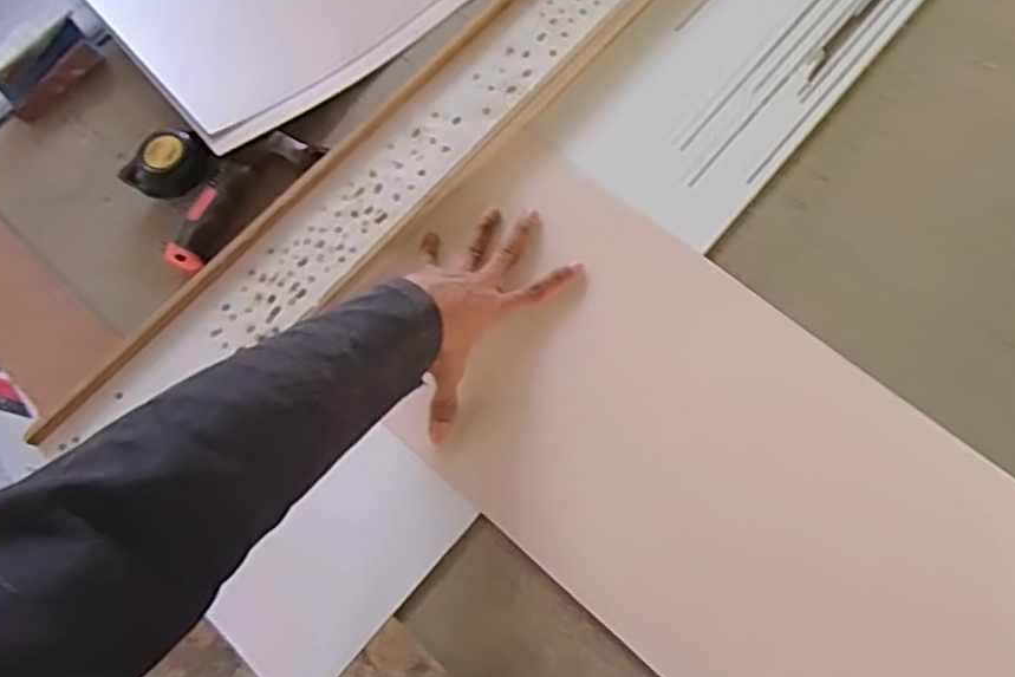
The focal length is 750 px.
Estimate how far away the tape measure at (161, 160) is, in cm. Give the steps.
Edge pixels: (195, 134), (146, 196)
Physical span ≈ 7.6 cm
Apparent span = √((195 - 146)² + (196 - 134)²) = 79 px
Distance from the camera = focal length × physical span / apparent span = 750 × 7.6 / 79 = 72.2 cm
